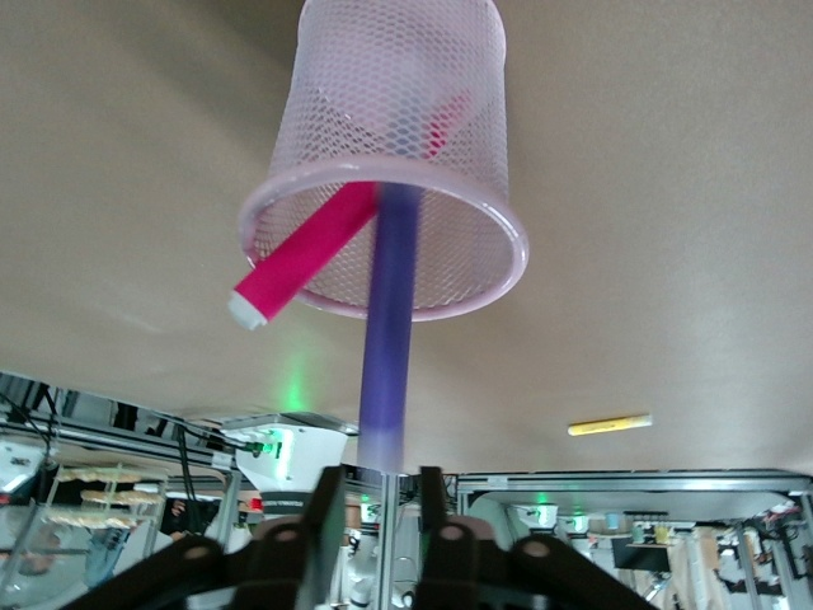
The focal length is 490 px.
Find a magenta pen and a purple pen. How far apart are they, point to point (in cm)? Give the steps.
Magenta pen: at (305, 254), depth ≈ 14.5 cm
Purple pen: at (389, 331), depth ≈ 14.3 cm
Offset across the image ≈ 3.3 cm
Depth offset = 14.5 - 14.3 = 0.2 cm
Total distance = √(offset across the image² + depth offset²) = √(3.3² + 0.2²) = 3.3 cm
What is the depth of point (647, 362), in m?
0.499
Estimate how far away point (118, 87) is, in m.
0.216
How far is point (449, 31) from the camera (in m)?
0.148
